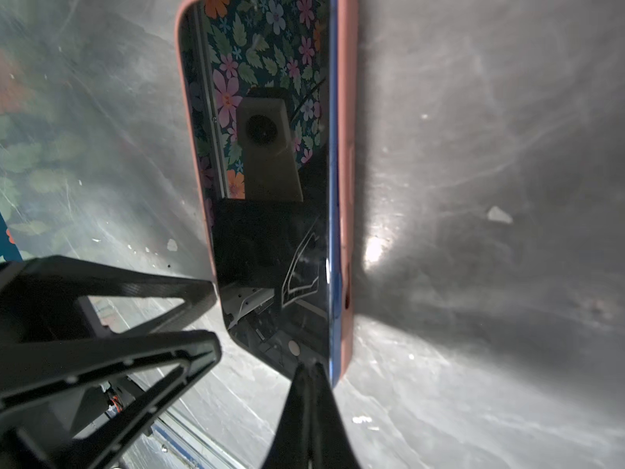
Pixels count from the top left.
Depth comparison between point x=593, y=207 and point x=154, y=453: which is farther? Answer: Point x=154, y=453.
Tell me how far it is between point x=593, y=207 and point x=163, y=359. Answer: 142 millimeters.
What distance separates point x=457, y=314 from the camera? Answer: 92 millimeters.
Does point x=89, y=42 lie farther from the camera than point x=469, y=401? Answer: Yes.
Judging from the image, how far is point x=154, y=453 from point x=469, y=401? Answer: 452 millimeters.
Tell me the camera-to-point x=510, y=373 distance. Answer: 90 millimeters.
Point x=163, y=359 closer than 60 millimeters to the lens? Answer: No.
